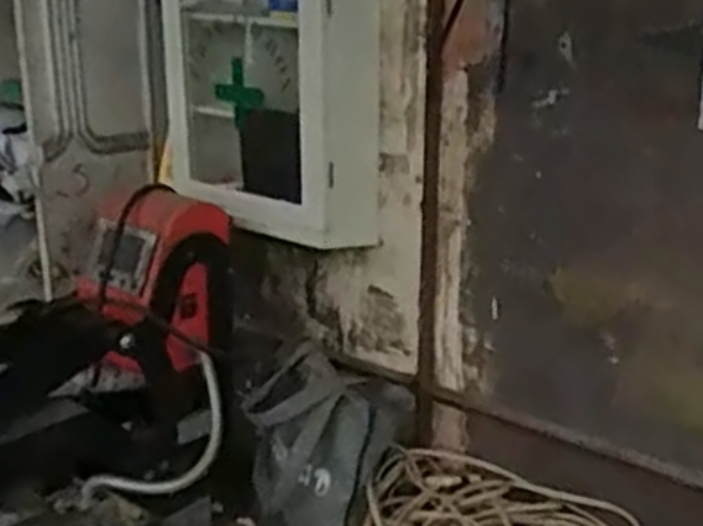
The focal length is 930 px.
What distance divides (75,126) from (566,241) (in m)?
0.74

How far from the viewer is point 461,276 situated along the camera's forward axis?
4.022 ft

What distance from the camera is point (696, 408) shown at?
3.424ft

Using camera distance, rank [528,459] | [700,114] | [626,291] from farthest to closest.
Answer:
1. [528,459]
2. [626,291]
3. [700,114]

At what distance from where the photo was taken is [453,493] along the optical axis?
121.6 cm

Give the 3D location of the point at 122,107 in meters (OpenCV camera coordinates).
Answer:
(-0.356, -0.242, 1.511)

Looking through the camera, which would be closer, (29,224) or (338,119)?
(338,119)

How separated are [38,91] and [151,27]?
0.632 feet

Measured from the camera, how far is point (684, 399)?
3.457 ft

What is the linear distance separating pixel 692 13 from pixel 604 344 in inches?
15.92

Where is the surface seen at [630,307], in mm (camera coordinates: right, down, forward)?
(333, 53, 1088)

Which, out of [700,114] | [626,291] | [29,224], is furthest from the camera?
[29,224]

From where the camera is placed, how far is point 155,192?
50.21 inches

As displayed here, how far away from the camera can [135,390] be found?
1339 millimetres

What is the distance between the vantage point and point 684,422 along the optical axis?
106.0 cm

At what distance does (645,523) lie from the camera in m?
1.09

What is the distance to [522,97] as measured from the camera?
1.09 meters

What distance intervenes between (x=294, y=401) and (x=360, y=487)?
0.14m

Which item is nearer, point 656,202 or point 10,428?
point 656,202

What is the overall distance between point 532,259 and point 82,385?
1.950 feet

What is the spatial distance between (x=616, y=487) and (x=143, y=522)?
0.57 metres

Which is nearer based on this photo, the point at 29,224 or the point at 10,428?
the point at 10,428

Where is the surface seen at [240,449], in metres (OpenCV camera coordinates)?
(-0.166, 0.282, 1.415)
